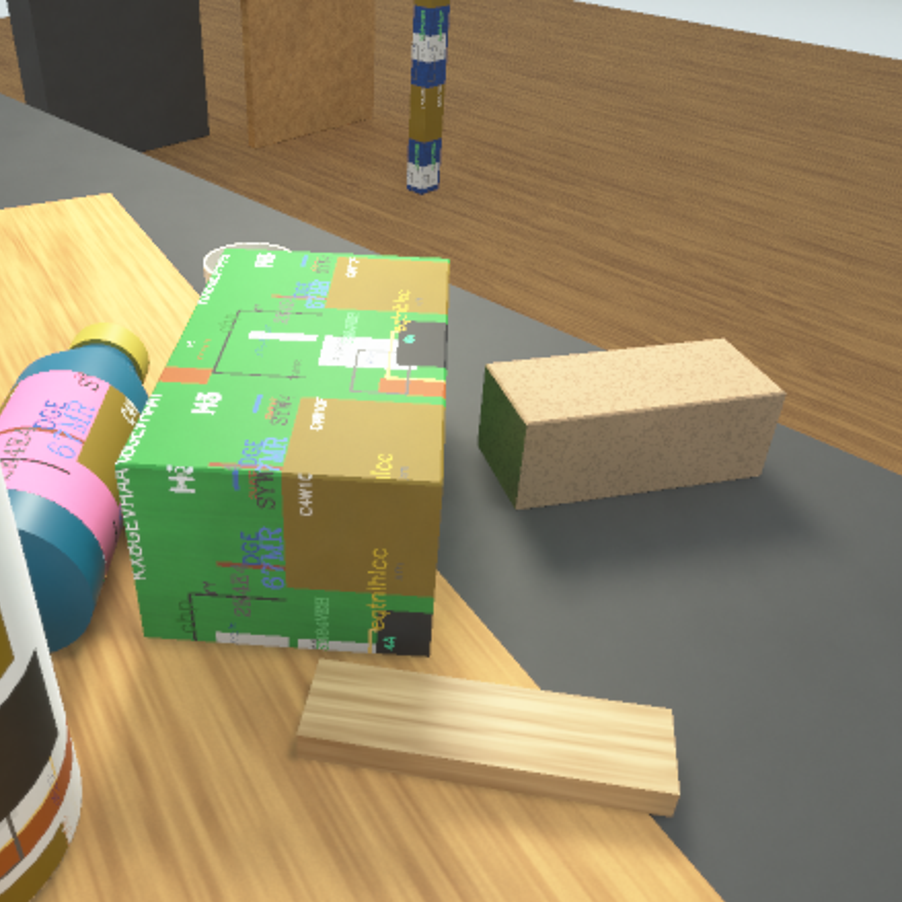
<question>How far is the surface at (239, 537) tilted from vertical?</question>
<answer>Approximately 0°</answer>
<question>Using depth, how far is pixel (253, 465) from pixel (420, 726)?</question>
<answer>Approximately 3 in</answer>
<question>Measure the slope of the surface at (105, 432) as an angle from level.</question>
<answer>Approximately 48°</answer>
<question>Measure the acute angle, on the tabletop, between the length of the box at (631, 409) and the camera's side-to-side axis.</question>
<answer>Approximately 18°</answer>
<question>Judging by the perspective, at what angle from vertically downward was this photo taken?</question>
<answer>Approximately 56°</answer>
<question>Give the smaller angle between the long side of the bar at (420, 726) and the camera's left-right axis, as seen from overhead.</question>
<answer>Approximately 6°</answer>
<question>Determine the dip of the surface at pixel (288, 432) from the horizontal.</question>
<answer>Approximately 0°</answer>
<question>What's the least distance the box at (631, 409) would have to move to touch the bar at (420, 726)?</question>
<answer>Approximately 4 in</answer>
